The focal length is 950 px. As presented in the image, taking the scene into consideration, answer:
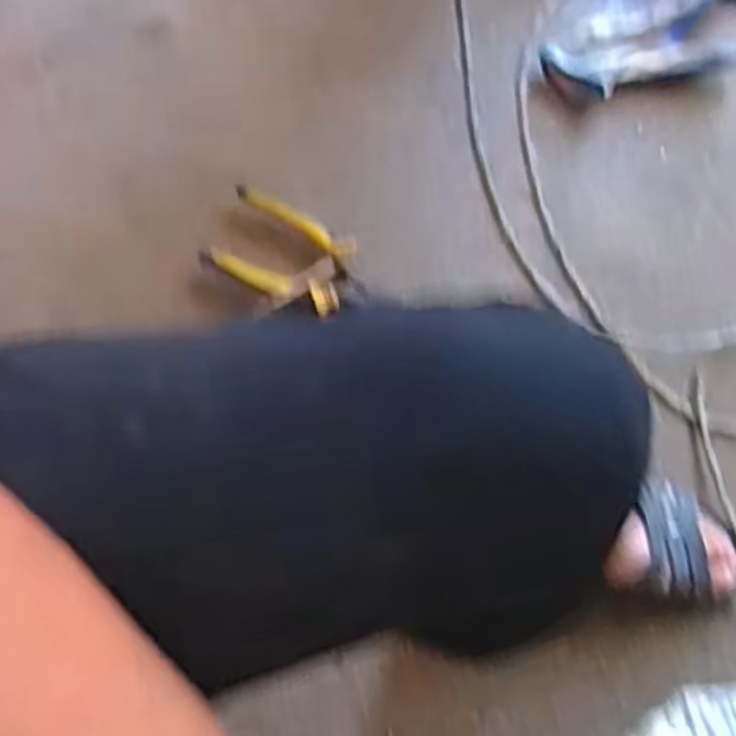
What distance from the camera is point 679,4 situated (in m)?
0.884

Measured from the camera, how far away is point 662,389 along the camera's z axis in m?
0.795

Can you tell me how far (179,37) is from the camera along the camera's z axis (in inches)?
34.43

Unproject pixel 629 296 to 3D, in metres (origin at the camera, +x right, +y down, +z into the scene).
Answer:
(0.223, -0.062, 0.815)

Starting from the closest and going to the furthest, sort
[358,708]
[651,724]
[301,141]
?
[651,724] < [358,708] < [301,141]

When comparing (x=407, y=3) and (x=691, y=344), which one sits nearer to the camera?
(x=691, y=344)

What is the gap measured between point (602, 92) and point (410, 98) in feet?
0.586

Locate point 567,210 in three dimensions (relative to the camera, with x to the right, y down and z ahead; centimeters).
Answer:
(17.9, -14.2, 85.3)

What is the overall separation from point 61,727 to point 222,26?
2.498 ft

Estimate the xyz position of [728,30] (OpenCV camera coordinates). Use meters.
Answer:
(0.338, -0.316, 0.884)

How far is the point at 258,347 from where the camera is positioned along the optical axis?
316 millimetres

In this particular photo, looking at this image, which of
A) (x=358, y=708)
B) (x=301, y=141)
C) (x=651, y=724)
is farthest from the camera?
(x=301, y=141)

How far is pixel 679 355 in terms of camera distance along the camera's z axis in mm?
796

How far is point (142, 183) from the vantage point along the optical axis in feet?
2.908

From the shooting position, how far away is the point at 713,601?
2.397ft

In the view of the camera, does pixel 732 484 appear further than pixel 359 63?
No

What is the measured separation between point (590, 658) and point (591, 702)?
0.032 metres

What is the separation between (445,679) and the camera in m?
0.742

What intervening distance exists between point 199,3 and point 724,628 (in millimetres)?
702

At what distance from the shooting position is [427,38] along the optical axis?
0.894m

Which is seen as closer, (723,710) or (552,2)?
(723,710)

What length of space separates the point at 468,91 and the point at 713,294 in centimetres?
29.4
